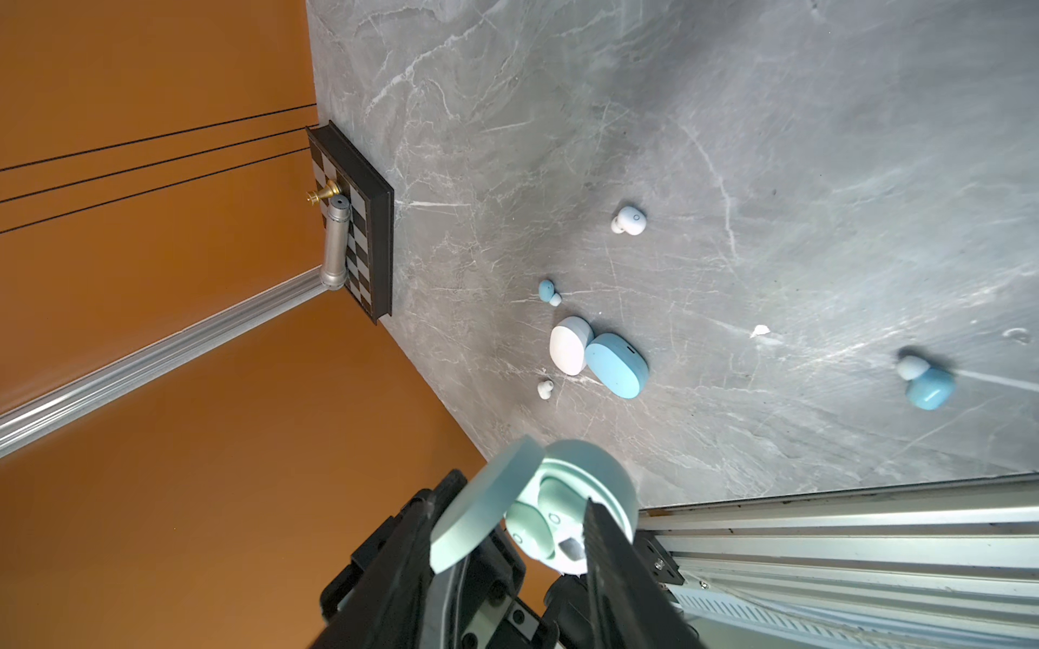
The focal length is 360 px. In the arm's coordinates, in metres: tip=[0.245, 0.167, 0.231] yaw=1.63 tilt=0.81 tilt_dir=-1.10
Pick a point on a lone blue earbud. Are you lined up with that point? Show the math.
Lone blue earbud: at (927, 385)
Spot straight below the gripper: (539, 490)
Gap right in the image ≈ 0.100 m
Gap up in the image ≈ -0.052 m (measured parallel to the ground, though from here the point appears above the landing spot)
Image right, in the arm's axes = (cos(yaw), sin(yaw)) = (cos(1.63), sin(1.63)) = (-0.059, 0.998)
Image up, in the arm's axes = (-sin(yaw), cos(yaw)) = (-0.998, -0.059)
Move = gap right · image right + gap up · image up = 0.100 · (-0.059, 0.998) + (-0.052) · (-0.998, -0.059) = (0.046, 0.103) m
Goal = tip + move = (0.245, 0.167) + (0.046, 0.103) = (0.291, 0.270) m
Distance to move = √(0.046² + 0.103²) = 0.113 m
Lined up (within 0.02 m)? 0.113 ≥ 0.02, so no
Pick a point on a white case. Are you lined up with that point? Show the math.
White case: at (570, 351)
Spot straight below the gripper: (539, 490)
Gap right in the image ≈ -0.101 m (measured parallel to the ground, though from here the point appears right of the landing spot)
Gap up in the image ≈ -0.168 m (measured parallel to the ground, though from here the point appears above the landing spot)
Image right, in the arm's axes = (cos(yaw), sin(yaw)) = (cos(1.63), sin(1.63)) = (-0.059, 0.998)
Image up, in the arm's axes = (-sin(yaw), cos(yaw)) = (-0.998, -0.059)
Move = gap right · image right + gap up · image up = -0.101 · (-0.059, 0.998) + (-0.168) · (-0.998, -0.059) = (0.174, -0.091) m
Goal = tip + move = (0.245, 0.167) + (0.174, -0.091) = (0.419, 0.076) m
Distance to move = √(0.174² + (-0.091)²) = 0.196 m
Lined up (within 0.02 m)? 0.196 ≥ 0.02, so no
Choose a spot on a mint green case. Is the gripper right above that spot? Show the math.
Mint green case: at (612, 477)
Spot straight below the gripper: (539, 490)
Gap right in the image ≈ 0.011 m
Gap up in the image ≈ -0.011 m (measured parallel to the ground, though from here the point appears above the landing spot)
Image right, in the arm's axes = (cos(yaw), sin(yaw)) = (cos(1.63), sin(1.63)) = (-0.059, 0.998)
Image up, in the arm's axes = (-sin(yaw), cos(yaw)) = (-0.998, -0.059)
Move = gap right · image right + gap up · image up = 0.011 · (-0.059, 0.998) + (-0.011) · (-0.998, -0.059) = (0.010, 0.012) m
Goal = tip + move = (0.245, 0.167) + (0.010, 0.012) = (0.255, 0.179) m
Distance to move = √(0.010² + 0.012²) = 0.016 m
Lined up (within 0.02 m)? 0.016 < 0.02, so yes
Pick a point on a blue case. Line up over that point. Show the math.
Blue case: at (616, 364)
Spot straight below the gripper: (539, 490)
Gap right in the image ≈ -0.054 m (measured parallel to the ground, though from here the point appears right of the landing spot)
Gap up in the image ≈ -0.149 m (measured parallel to the ground, though from here the point appears above the landing spot)
Image right, in the arm's axes = (cos(yaw), sin(yaw)) = (cos(1.63), sin(1.63)) = (-0.059, 0.998)
Image up, in the arm's axes = (-sin(yaw), cos(yaw)) = (-0.998, -0.059)
Move = gap right · image right + gap up · image up = -0.054 · (-0.059, 0.998) + (-0.149) · (-0.998, -0.059) = (0.152, -0.045) m
Goal = tip + move = (0.245, 0.167) + (0.152, -0.045) = (0.397, 0.122) m
Distance to move = √(0.152² + (-0.045)²) = 0.159 m
Lined up before the move (within 0.02 m)? 0.159 ≥ 0.02, so no
